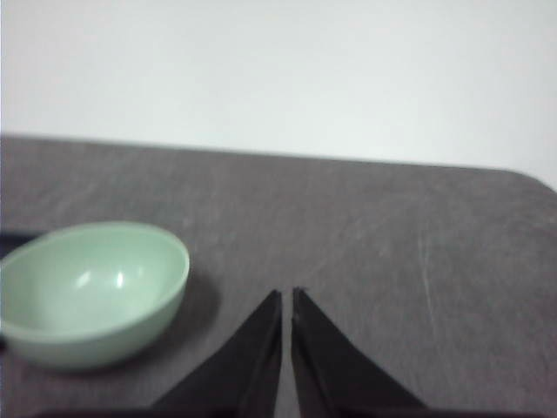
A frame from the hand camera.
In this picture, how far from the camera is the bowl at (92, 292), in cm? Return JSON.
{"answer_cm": 35.6}
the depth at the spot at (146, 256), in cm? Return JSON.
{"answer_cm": 35.4}
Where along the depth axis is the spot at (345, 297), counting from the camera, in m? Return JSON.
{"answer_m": 0.370}
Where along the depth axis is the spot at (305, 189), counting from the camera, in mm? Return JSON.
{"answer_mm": 600}
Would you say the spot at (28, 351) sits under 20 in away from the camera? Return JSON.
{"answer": true}
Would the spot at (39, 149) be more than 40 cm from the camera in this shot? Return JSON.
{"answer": true}
